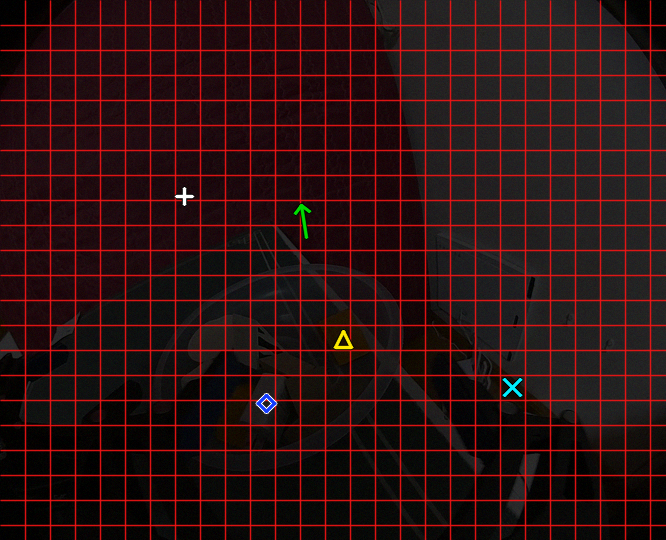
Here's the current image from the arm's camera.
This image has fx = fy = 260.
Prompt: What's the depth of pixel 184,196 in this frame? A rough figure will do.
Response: About 0.55 metres from the camera.

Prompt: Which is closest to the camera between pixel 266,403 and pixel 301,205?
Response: pixel 266,403

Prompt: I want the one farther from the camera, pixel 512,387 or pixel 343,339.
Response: Looks like pixel 512,387.

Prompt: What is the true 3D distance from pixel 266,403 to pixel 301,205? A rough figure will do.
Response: Straight line: 0.60 metres.

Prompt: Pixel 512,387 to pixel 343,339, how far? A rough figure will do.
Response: 0.85 metres

